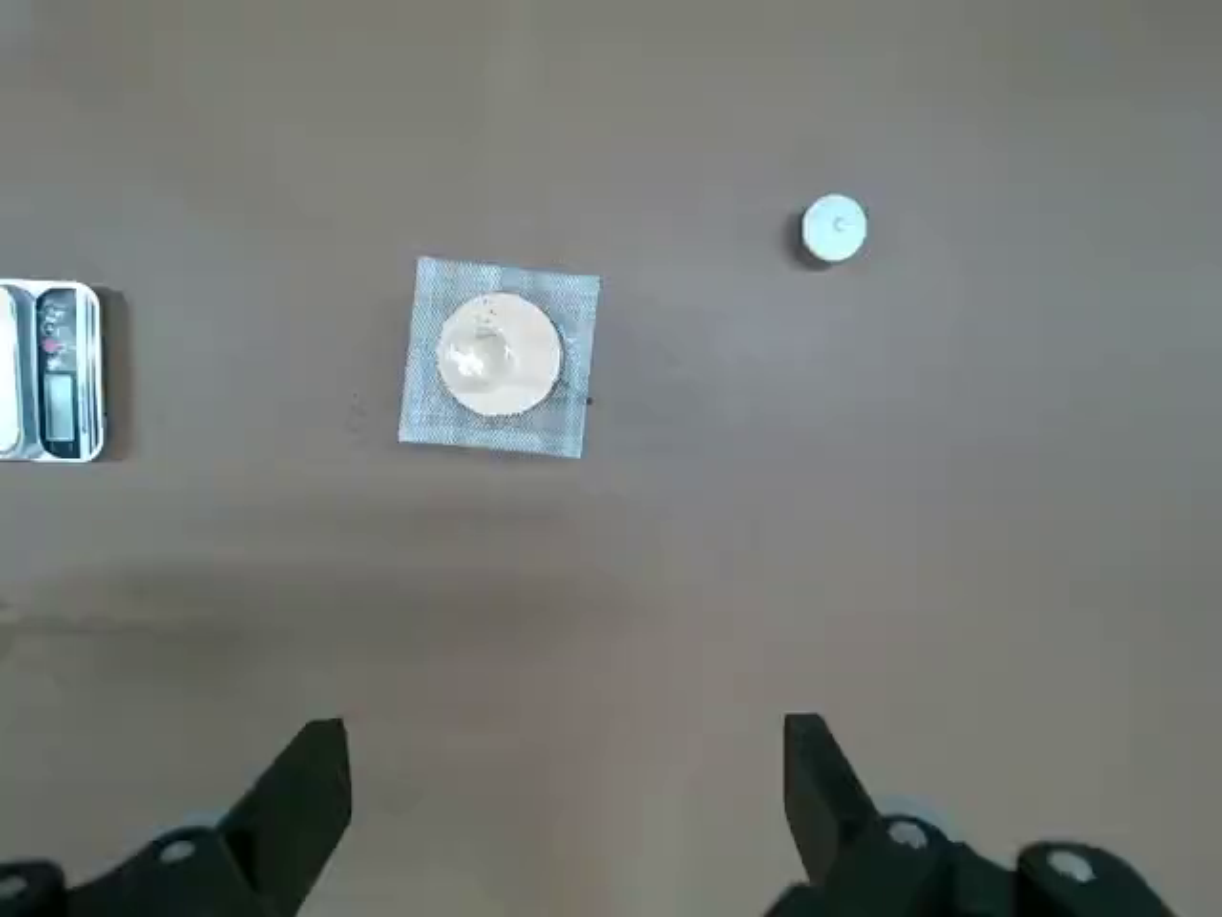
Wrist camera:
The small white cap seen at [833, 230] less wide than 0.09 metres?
yes
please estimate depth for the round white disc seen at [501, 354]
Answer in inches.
20 inches
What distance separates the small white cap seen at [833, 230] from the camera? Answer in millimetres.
596 millimetres
